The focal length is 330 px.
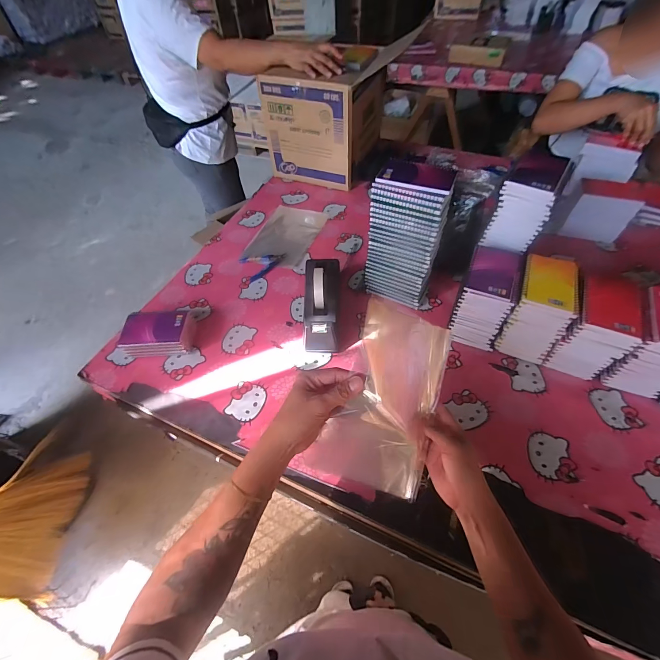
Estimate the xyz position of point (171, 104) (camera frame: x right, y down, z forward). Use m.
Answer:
(-0.628, -0.893, 1.322)

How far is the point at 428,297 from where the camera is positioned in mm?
808

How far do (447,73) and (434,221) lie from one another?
179.4 centimetres

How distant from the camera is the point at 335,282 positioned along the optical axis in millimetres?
753

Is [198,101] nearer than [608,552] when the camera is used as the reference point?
No

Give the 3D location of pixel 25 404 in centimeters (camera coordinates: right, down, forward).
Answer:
(-155.4, 37.8, 170.3)

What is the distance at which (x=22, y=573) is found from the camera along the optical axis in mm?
1072

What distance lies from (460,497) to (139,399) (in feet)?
1.997

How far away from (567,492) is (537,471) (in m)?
0.048

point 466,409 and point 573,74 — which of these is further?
point 573,74

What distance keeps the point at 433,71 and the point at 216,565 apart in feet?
7.814

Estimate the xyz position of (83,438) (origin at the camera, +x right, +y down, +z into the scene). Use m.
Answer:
(-1.003, 0.441, 1.356)

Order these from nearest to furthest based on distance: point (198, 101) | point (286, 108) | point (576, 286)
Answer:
point (576, 286), point (286, 108), point (198, 101)

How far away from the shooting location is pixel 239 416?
0.646m

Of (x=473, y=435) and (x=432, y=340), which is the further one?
(x=473, y=435)

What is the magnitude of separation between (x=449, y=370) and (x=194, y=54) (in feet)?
4.180

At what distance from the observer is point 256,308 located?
0.813m

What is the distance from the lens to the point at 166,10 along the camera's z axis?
1040 millimetres

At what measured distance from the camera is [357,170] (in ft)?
3.516

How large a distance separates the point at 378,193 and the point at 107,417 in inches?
57.24

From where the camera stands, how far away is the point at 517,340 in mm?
660

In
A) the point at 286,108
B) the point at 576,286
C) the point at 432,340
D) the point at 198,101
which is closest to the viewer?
the point at 432,340

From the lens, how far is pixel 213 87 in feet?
4.400
